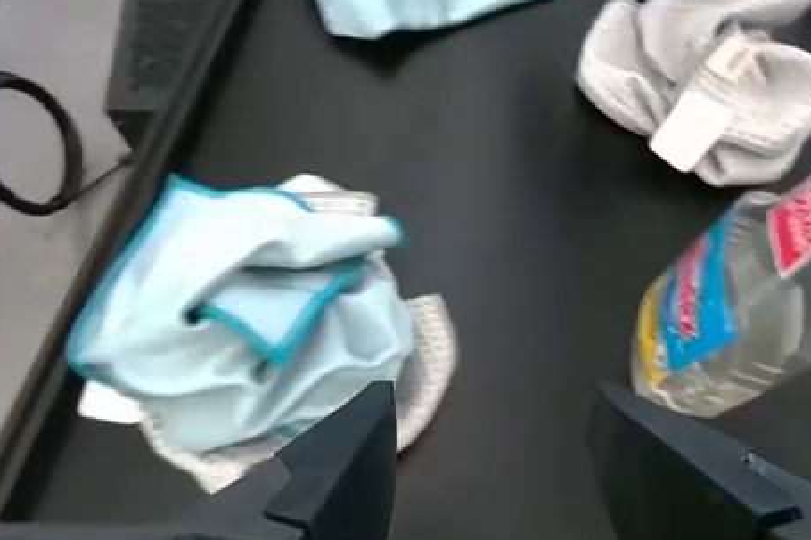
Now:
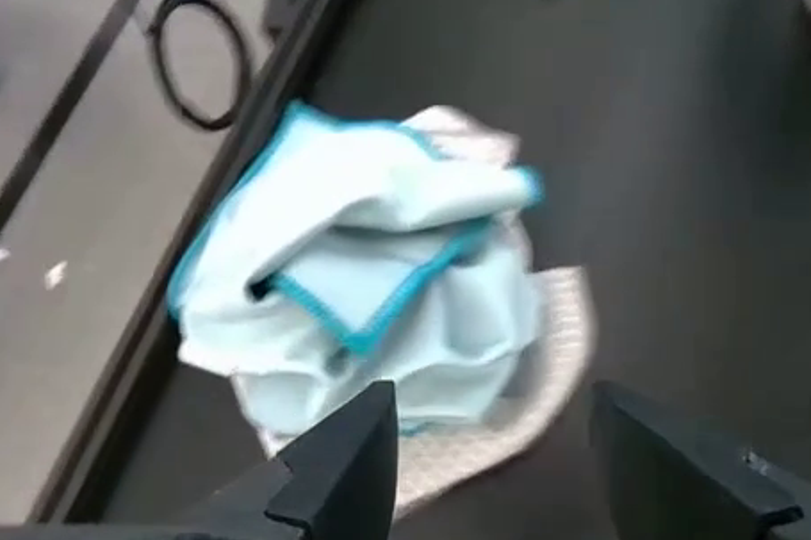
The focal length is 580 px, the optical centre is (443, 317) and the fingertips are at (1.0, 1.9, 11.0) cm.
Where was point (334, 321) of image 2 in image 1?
[257, 337]
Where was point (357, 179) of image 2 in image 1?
[256, 227]
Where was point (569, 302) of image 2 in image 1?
[433, 320]
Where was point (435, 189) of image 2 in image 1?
[321, 234]
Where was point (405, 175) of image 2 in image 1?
[295, 224]
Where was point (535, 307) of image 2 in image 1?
[409, 324]
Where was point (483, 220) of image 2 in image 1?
[360, 258]
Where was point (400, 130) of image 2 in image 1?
[278, 193]
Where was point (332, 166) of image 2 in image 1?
[228, 221]
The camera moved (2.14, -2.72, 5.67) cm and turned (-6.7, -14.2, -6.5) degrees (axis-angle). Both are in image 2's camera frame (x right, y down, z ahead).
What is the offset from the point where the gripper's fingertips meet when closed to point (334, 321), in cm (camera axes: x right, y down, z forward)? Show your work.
In image 1: (257, 337)
Lens distortion: small
Corrected for the turn = (257, 337) rotated by (6.7, 14.2, 6.5) degrees = (409, 257)
Parallax in x = 409 - 334 = 75 px
Pixels from centre = 409 - 443 = -34 px
Depth = (focal length * move right - pixels from centre * move ahead) / parallax = (580 * 2.14 - (-34) * 5.67) / 75 = (1241.2 - (-192.78)) / 75 = 1433.98 / 75 = 19.1 cm
Right of the camera = (x - centre x) * depth / focal length = (334 - 443) * 19.1 / 580 = -3.6 cm
Down from the camera = (y - centre y) * depth / focal length = (321 - 317) * 19.1 / 580 = 0.1 cm
Offset = (right, down, depth) - fingertips = (-3.6, 0.1, 19.1) - (1.0, 1.9, 11.0) = (-4.6, -1.8, 8.1) cm
Is that point where the fingertips would close? no
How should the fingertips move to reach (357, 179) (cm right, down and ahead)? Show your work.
In image 1: (256, 227)
Lens distortion: small
Corrected for the turn = (256, 227) rotated by (6.7, 14.2, 6.5) degrees = (418, 149)
Parallax in x = 418 - 357 = 61 px
Pixels from centre = 418 - 443 = -25 px
Depth = (focal length * move right - pixels from centre * move ahead) / parallax = (580 * 2.14 - (-25) * 5.67) / 61 = (1241.2 - (-141.75)) / 61 = 1382.95 / 61 = 22.7 cm
Right of the camera = (x - centre x) * depth / focal length = (357 - 443) * 22.7 / 580 = -3.4 cm
Down from the camera = (y - centre y) * depth / focal length = (179 - 317) * 22.7 / 580 = -5.4 cm
Offset = (right, down, depth) - fingertips = (-3.4, -5.4, 22.7) - (1.0, 1.9, 11.0) = (-4.4, -7.3, 11.7) cm
Is that point where the fingertips would close? no
